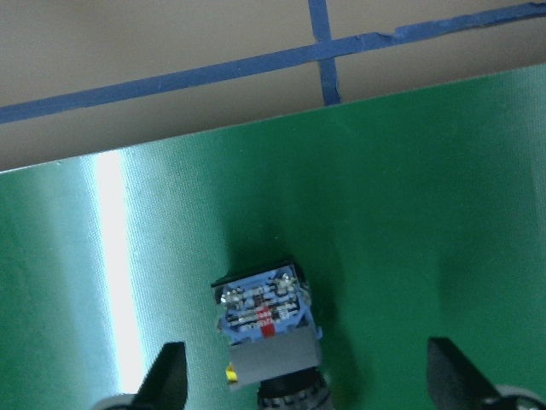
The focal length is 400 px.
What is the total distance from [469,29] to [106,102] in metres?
0.218

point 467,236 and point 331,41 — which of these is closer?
point 467,236

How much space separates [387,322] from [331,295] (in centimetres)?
2.7

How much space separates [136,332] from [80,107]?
0.470ft

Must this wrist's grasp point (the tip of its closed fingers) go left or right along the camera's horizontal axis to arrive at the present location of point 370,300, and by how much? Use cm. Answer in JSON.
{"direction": "right", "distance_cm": 3.0}

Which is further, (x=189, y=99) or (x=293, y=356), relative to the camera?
(x=189, y=99)

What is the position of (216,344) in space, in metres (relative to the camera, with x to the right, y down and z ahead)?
(-0.026, 0.063, 0.179)

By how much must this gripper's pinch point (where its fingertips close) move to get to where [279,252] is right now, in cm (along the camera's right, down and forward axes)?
(-1.0, -3.7, 1.4)

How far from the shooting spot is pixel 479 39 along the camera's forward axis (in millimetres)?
228

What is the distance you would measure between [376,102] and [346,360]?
112mm

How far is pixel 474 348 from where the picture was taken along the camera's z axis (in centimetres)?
17.2

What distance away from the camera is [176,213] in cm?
17.5

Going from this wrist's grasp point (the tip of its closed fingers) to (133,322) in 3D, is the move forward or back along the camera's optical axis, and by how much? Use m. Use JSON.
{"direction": "forward", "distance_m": 0.020}

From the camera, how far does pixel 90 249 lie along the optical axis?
0.178m

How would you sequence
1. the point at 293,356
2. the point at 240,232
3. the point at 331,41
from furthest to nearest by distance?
the point at 331,41
the point at 240,232
the point at 293,356

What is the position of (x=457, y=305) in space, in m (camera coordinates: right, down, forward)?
(0.079, 0.043, 0.172)

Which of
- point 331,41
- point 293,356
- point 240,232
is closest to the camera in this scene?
point 293,356

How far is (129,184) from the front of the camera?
173 millimetres

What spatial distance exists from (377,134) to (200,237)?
0.088 m

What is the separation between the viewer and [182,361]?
5.48 inches

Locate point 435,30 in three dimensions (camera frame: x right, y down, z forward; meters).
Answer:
(0.093, -0.101, 0.228)

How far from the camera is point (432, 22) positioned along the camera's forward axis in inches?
8.98

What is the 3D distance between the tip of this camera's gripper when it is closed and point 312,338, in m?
0.010

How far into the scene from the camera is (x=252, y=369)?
153 mm

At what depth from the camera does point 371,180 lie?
170 mm

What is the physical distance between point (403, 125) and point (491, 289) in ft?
0.266
